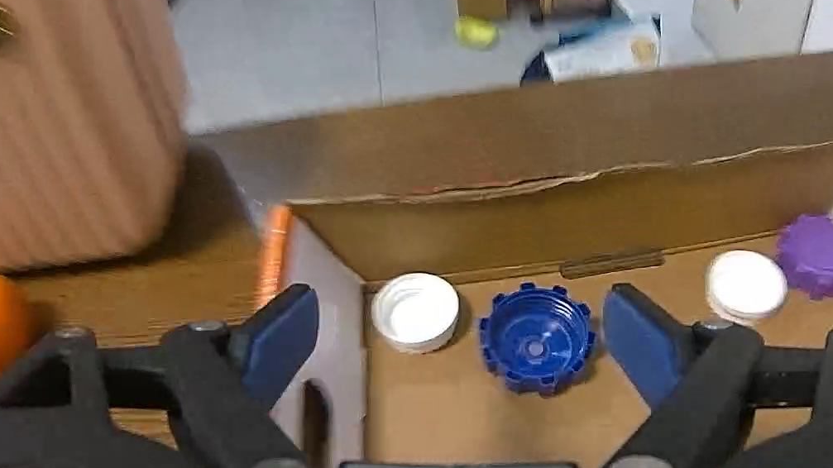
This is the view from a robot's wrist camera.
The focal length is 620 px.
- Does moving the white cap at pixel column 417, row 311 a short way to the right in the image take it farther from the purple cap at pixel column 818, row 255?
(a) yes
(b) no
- (b) no
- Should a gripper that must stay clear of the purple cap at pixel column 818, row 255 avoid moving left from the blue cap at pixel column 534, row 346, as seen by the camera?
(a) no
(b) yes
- (a) no
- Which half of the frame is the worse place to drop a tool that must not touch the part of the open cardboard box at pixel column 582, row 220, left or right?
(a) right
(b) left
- (a) right
